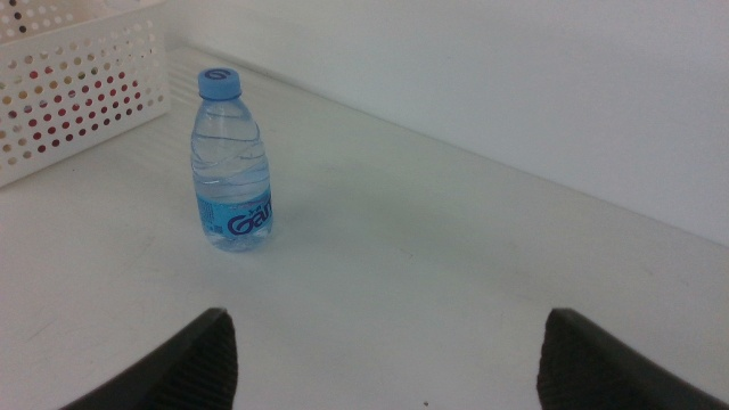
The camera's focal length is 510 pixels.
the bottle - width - 62 mm
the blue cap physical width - 31 mm
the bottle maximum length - 164 mm
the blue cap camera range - 396 mm
